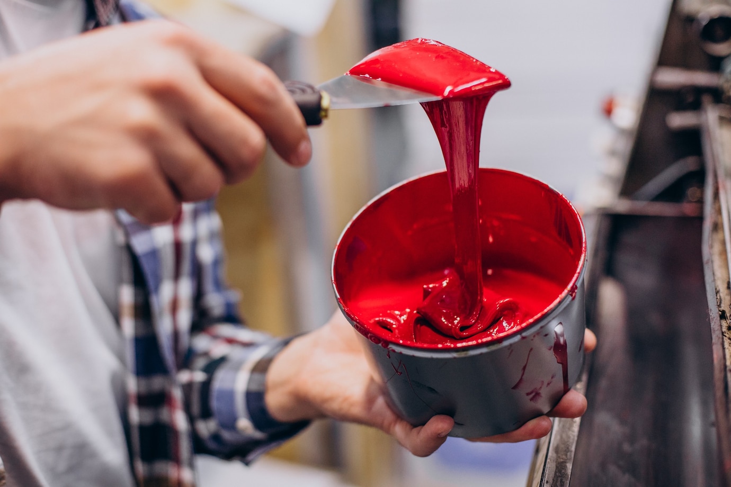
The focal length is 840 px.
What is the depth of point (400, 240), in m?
0.510
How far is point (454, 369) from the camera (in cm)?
39.8
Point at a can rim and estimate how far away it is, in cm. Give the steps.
Position in the image: (479, 344)
Opposite edges: (339, 303), (582, 274)
Apparent span = sqrt((582 - 339)^2 + (303 - 274)^2) = 245 px
Actual span: about 11.6 cm
Depth = focal length * actual span / apparent span = 840 * 11.6 / 245 = 39.8 cm
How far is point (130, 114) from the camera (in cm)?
37.5
